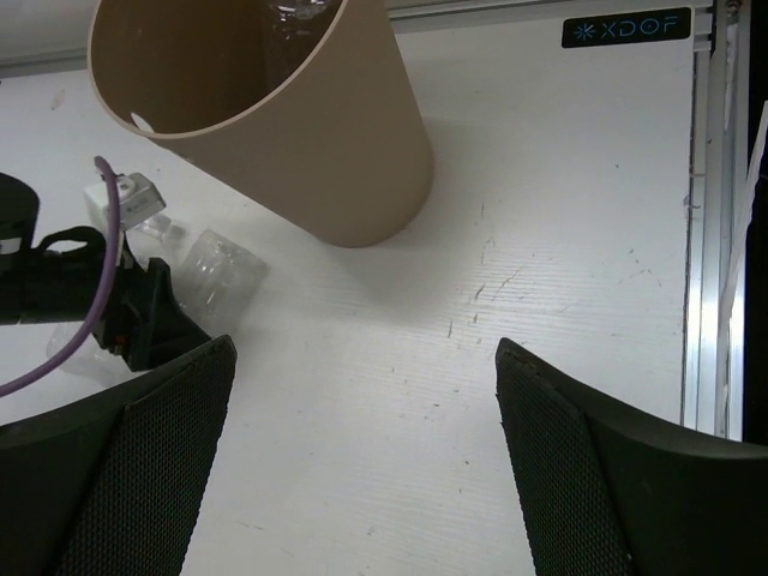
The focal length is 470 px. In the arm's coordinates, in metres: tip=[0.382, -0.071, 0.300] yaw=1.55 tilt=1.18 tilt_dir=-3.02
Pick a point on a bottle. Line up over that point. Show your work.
Bottle: at (294, 24)
Spot straight below the gripper: (481, 397)
Gap right in the image ≈ -0.104 m
Gap up in the image ≈ 0.264 m
Image right, in the arm's axes = (cos(yaw), sin(yaw)) = (cos(1.55), sin(1.55)) = (0.021, 1.000)
Image up, in the arm's axes = (-sin(yaw), cos(yaw)) = (-1.000, 0.021)
Move = gap right × image right + gap up × image up = -0.104 × (0.021, 1.000) + 0.264 × (-1.000, 0.021) = (-0.266, -0.098) m
Goal = tip + move = (0.382, -0.071) + (-0.266, -0.098) = (0.116, -0.169) m
Distance to move = √((-0.266)² + (-0.098)²) = 0.283 m
Lined up before moving (within 0.02 m)? 0.283 ≥ 0.02, so no
